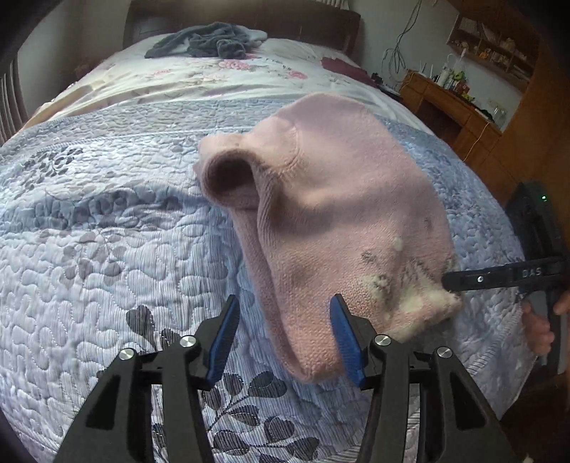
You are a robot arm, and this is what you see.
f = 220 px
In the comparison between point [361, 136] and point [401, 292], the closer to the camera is point [401, 292].
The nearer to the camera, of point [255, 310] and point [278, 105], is point [255, 310].
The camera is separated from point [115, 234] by 16.8cm.
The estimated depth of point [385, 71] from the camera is 147.1cm.
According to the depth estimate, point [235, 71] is 60.9cm from the camera.
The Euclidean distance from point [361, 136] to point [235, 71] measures 70.7cm.
